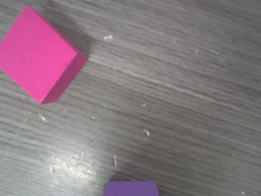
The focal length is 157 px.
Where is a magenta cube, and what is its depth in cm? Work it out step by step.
Pixel: (34, 56)
Edges: (15, 81), (60, 33)
Apparent span = √((60 - 15)² + (81 - 33)²) = 66 px
Real span ≈ 3.0 cm
Depth = focal length × real span / apparent span = 157 × 3.0 / 66 = 7.1 cm
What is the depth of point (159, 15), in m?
0.080
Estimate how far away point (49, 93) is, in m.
0.073
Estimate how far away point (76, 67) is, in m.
0.078
